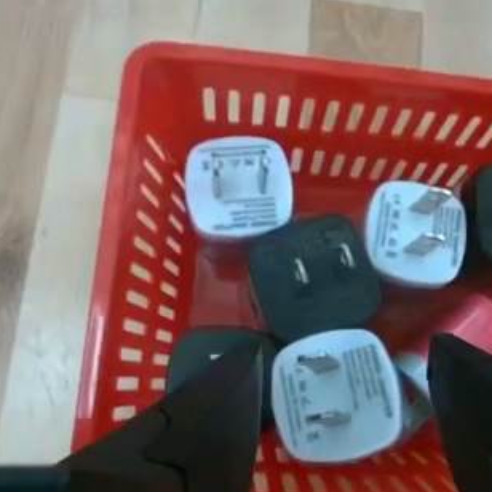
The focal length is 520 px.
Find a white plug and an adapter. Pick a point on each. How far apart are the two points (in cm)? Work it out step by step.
White plug: at (238, 165), depth ≈ 14.6 cm
Adapter: at (317, 291), depth ≈ 13.9 cm
Offset across the image ≈ 4.1 cm
Depth offset = 14.6 − 13.9 = 0.7 cm
Total distance = √(offset across the image² + depth offset²) = √(4.1² + 0.7²) = 4.2 cm
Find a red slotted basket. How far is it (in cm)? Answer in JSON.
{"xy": [369, 123], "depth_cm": 14.7}
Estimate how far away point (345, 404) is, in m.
0.128
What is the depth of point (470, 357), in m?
0.092
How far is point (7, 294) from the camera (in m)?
0.168
